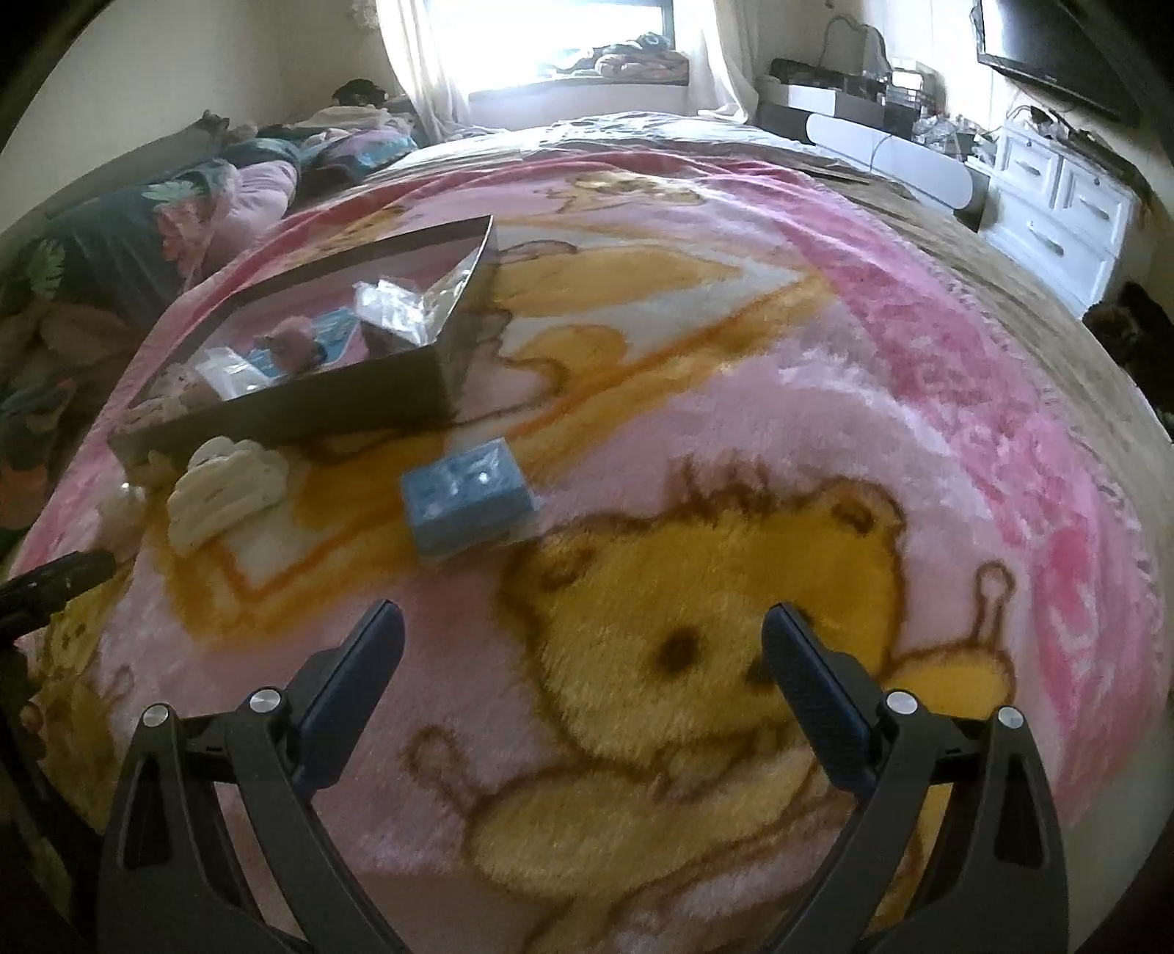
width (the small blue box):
41 mm
